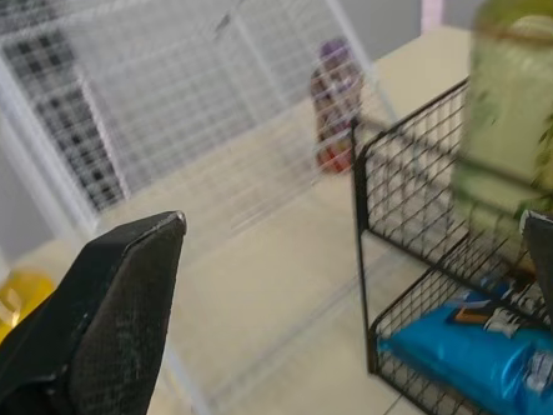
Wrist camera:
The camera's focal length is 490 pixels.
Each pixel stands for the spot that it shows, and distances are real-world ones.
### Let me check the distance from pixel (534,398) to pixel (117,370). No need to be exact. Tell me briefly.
About 27 centimeters, straight-line.

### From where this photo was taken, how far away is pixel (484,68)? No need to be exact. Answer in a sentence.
I'd say 23 centimeters.

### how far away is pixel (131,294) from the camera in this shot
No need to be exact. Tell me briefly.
Approximately 8 centimeters.

